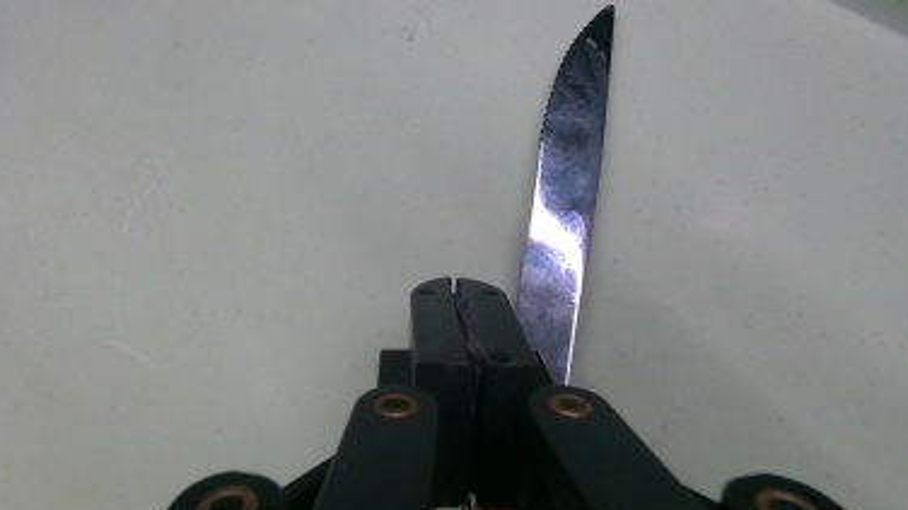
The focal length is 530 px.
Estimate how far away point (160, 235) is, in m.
0.142
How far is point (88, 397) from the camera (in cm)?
12.7
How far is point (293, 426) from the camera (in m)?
0.117
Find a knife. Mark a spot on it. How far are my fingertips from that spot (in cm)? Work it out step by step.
Where the fingertips would meet: at (451, 319), depth ~ 11.2 cm
Knife: at (566, 201), depth ~ 12.8 cm
Ahead = object depth - fingertip depth = 12.8 - 11.2 = 1.6 cm
Right of the fingertips ~ 2.9 cm
Down from the fingertips ~ -2.8 cm
Straight-line distance = sqrt(ahead**2 + right**2 + down**2) = sqrt(1.6**2 + 2.9**2 + (-2.8)**2) = 4.3 cm
